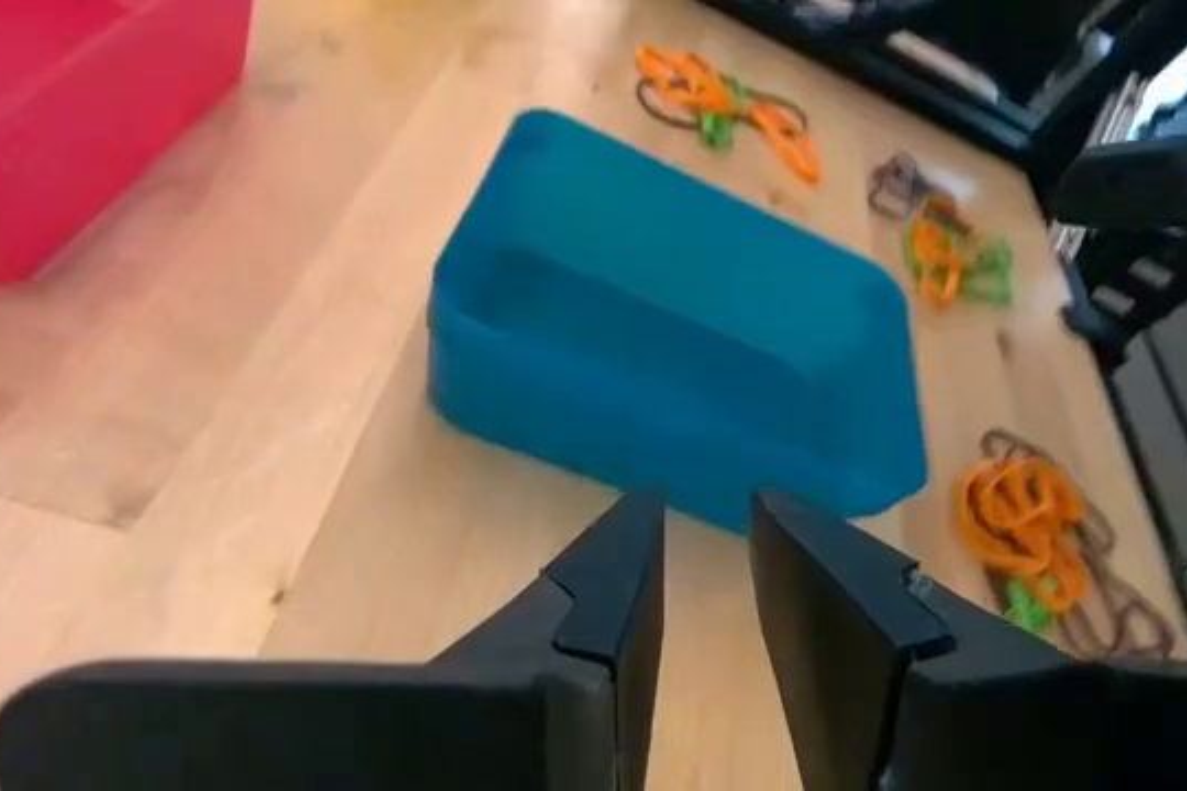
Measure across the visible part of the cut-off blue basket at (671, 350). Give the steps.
Physical size ≈ 18.3 cm
Edges: (449, 243), (923, 464)
Size in the image = √((923 − 449)² + (464 − 243)²) = 523 px
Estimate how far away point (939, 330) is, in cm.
43.9
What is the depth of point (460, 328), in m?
0.215
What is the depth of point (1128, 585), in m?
0.371
